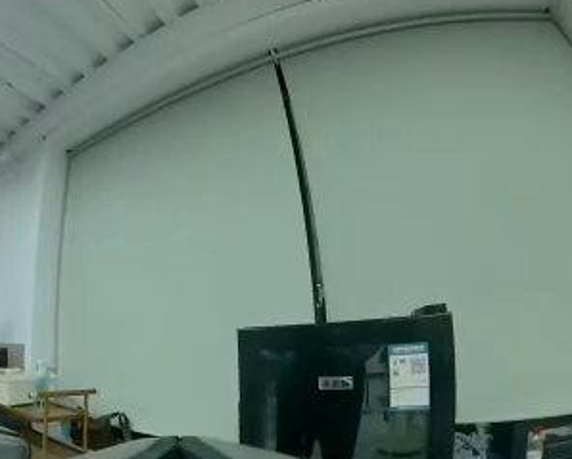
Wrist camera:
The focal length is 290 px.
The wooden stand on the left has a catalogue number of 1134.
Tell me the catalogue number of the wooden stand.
The wooden stand's catalogue number is 1134.
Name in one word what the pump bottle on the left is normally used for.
Dispensing
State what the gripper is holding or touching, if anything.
The gripper doesn't appear to be holding or touching anything.
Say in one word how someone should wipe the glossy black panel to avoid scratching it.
Gently
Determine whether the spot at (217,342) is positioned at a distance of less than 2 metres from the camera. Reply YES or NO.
YES.
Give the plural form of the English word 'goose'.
Geese
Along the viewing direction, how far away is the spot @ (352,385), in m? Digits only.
0.45
